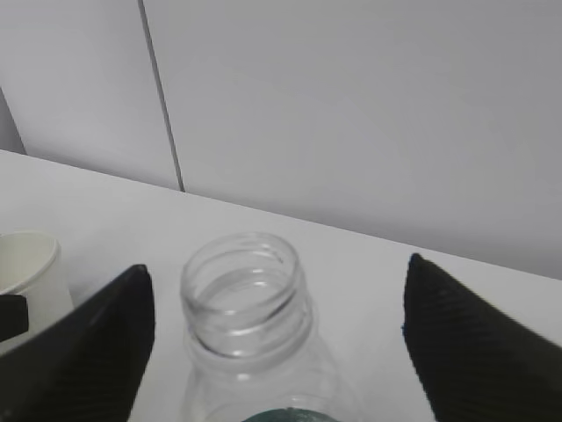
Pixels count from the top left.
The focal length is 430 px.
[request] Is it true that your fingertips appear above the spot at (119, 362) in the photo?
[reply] yes
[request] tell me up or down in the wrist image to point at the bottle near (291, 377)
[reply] down
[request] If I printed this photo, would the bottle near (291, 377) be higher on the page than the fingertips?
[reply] no
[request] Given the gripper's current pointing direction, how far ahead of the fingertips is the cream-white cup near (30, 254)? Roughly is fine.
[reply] approximately 157 millimeters
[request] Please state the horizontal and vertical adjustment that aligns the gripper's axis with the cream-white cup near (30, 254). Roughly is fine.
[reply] 166 millimeters left / 85 millimeters down
